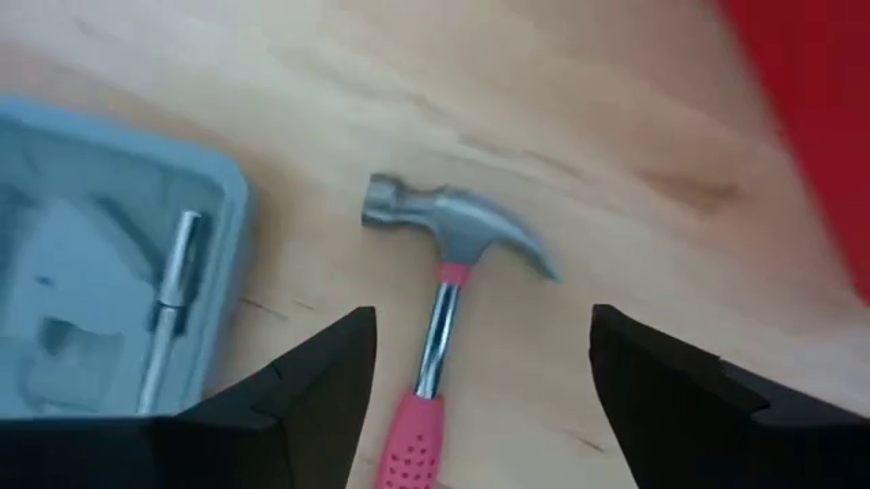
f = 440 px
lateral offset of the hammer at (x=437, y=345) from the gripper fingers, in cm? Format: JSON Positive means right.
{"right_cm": -1.0}

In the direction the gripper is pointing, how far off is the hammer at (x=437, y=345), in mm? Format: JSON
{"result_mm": 46}

